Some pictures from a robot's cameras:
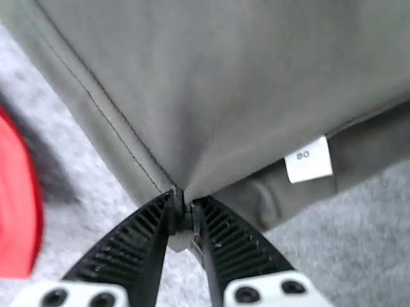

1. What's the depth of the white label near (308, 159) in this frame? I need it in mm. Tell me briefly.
142 mm from the camera.
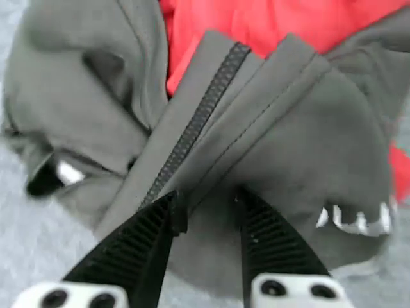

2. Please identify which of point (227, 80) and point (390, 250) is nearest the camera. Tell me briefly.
point (227, 80)
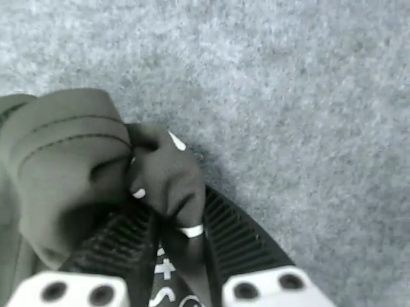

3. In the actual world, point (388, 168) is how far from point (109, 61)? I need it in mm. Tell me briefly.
Just about 123 mm.
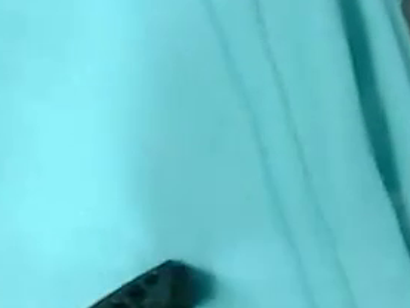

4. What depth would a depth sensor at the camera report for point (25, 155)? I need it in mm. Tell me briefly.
Depth: 130 mm.
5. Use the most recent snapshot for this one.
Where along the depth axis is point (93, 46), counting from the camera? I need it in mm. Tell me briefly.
120 mm or so.
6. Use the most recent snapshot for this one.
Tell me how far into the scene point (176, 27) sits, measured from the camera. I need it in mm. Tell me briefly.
115 mm.
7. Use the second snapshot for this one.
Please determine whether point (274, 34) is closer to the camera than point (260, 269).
No
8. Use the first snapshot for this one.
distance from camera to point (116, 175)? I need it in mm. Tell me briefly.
Its depth is about 152 mm.
